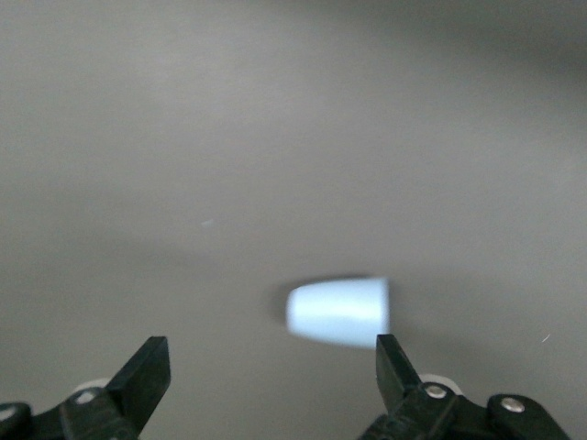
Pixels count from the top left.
Camera-wise, the surface at (137, 401) or the surface at (0, 266), which is closer? surface at (137, 401)
Less than 20 centimetres between the lens and the surface at (367, 166)? No
Can you tell if the surface at (130, 326) is closer to the camera than the surface at (527, 282)? No
Camera-to-surface at (60, 165) range (centimetres)? Digits only. 47.0
Report the depth value at the surface at (284, 364). (in centimetres) Digits only. 48.0
